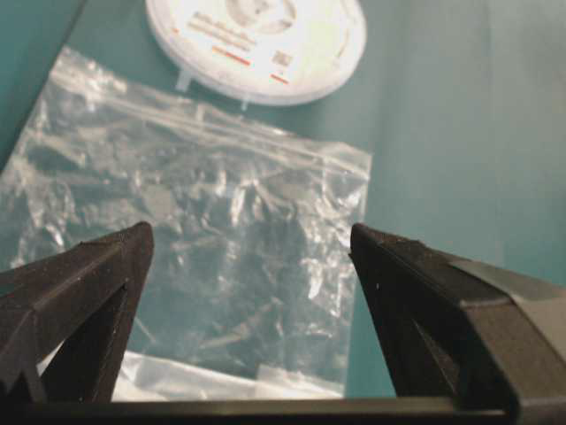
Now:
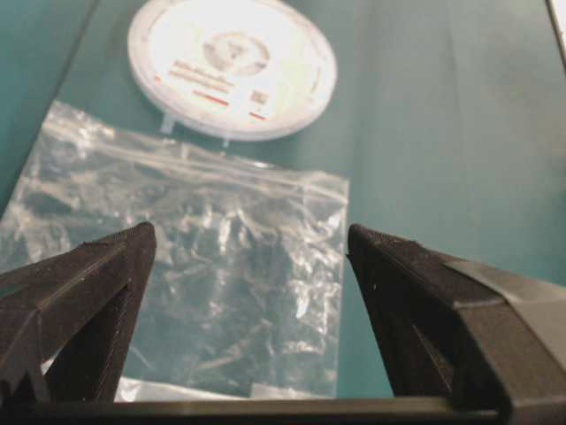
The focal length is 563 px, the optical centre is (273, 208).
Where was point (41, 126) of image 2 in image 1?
[48, 74]
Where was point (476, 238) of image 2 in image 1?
[499, 226]
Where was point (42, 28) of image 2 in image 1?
out of view
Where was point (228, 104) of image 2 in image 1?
[249, 64]
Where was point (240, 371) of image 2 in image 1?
[248, 351]
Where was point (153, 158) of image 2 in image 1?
[166, 117]
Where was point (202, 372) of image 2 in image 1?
[207, 349]
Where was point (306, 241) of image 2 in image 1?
[323, 217]
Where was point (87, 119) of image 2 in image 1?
[98, 70]
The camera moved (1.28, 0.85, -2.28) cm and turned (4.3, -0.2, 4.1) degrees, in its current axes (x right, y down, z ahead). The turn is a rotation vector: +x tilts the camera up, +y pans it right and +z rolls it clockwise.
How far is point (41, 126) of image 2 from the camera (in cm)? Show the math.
Same point in image 1: (48, 74)
Lens distortion: small
With the camera's turn undone = (48, 74) rotated by (-4.3, 0.2, -4.1) degrees = (46, 134)
Parallax in y = 134 - 126 = 8 px, too small to triangulate
Depth ~ 40.3 cm
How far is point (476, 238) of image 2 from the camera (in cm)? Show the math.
Same point in image 1: (499, 226)
Lens distortion: small
With the camera's turn undone = (499, 226) rotated by (-4.3, 0.2, -4.1) degrees = (504, 252)
Parallax in x = 504 - 476 = 28 px
Pixels from centre = 504 - 273 = 231 px
Depth = (focal length * move right - pixels from centre * move ahead) / parallax = (563 * 1.28 - 231 * (-2.28)) / 28 = (720.64 - (-526.68)) / 28 = 1247.32 / 28 = 44.5 cm
